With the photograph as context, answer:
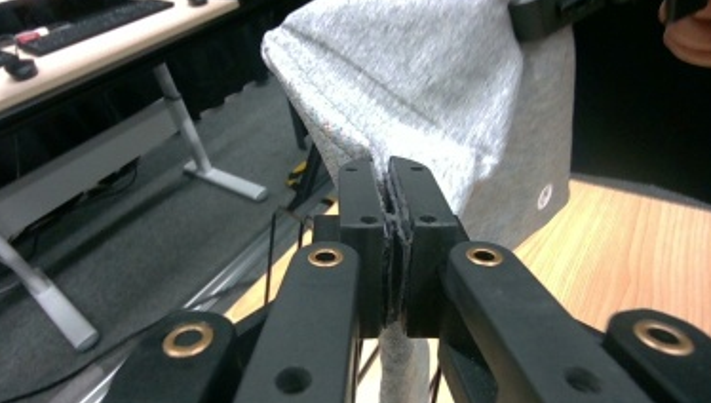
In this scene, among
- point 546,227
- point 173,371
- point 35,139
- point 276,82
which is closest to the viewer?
point 173,371

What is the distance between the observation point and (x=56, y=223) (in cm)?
174.9

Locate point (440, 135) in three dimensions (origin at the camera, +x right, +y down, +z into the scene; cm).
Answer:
(3.6, -2.8, 17.6)

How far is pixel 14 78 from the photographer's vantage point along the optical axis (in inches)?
36.55

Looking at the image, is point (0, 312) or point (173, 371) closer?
point (173, 371)

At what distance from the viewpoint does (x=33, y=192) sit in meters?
1.33

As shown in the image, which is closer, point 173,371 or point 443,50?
point 173,371

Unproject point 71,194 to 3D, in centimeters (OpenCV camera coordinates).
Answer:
(-100.2, -2.3, 143.4)

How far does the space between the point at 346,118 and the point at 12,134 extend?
914 millimetres

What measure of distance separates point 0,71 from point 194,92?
124.9 cm

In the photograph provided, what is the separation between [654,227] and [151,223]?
5.494ft

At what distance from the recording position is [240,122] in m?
2.24

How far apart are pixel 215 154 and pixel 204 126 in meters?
0.34

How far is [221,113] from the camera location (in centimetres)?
237.0

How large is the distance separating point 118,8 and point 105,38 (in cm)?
31.0

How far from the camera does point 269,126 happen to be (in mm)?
2164

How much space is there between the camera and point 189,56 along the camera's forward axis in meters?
2.13

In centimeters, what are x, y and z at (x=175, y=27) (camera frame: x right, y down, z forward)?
(-48.5, -46.9, 110.1)

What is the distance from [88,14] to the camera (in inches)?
52.22

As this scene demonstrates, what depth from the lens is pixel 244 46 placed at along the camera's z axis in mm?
2422

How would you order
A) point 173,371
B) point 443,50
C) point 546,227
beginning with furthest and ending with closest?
1. point 546,227
2. point 443,50
3. point 173,371

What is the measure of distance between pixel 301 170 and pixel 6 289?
1170 mm

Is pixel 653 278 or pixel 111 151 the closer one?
pixel 653 278
